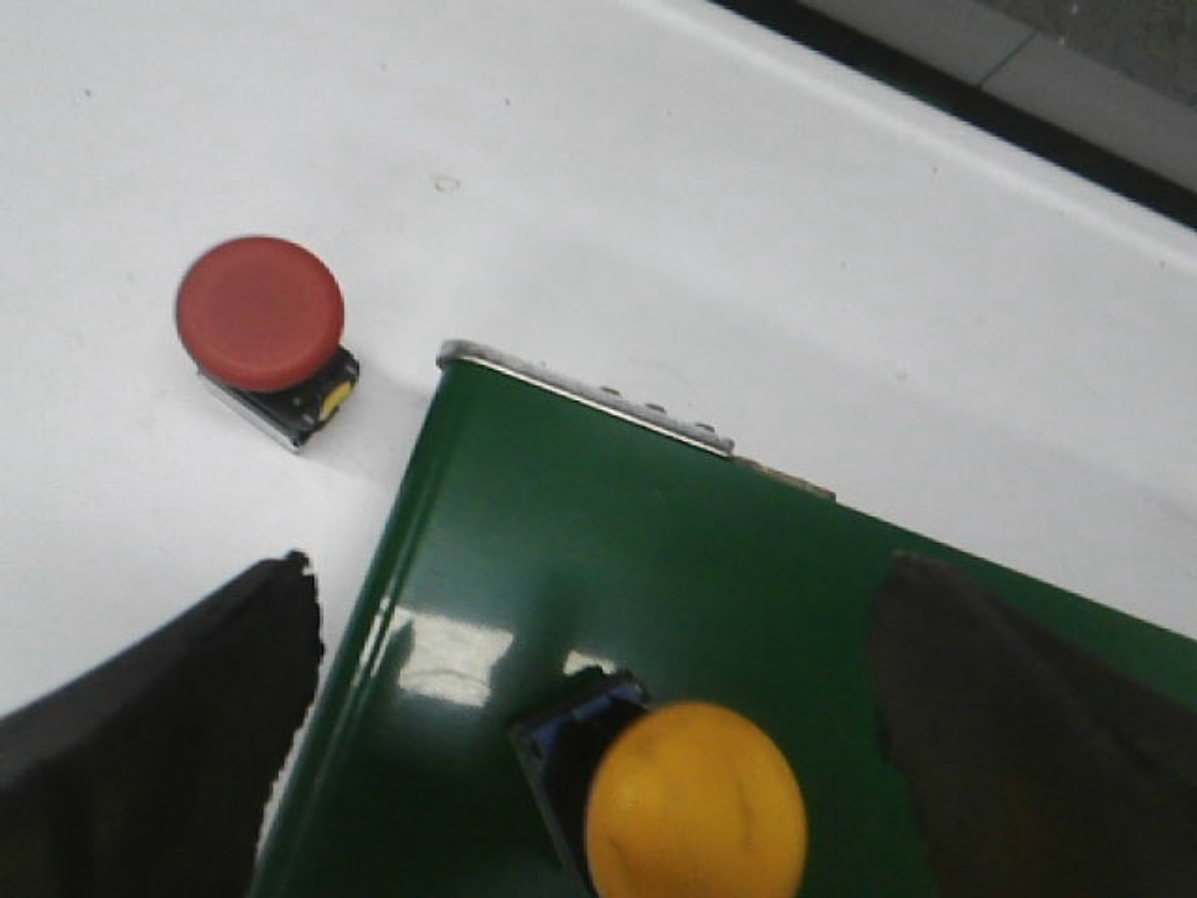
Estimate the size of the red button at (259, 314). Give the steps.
Physical size: about 3.8 cm
Endpoints: (259, 236), (259, 390)
Size in the image = 390 - 236 = 154 px
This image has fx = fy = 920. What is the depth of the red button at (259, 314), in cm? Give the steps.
Distance = focal length * physical size / size in the image = 920 * 3.8 / 154 = 22.7 cm
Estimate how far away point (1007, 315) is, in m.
0.367
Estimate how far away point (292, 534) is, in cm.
28.3
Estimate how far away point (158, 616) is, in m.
0.270
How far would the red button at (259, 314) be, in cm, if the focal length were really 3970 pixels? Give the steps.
Distance = focal length * physical size / size in the image = 3970 * 3.8 / 154 = 98.0 cm
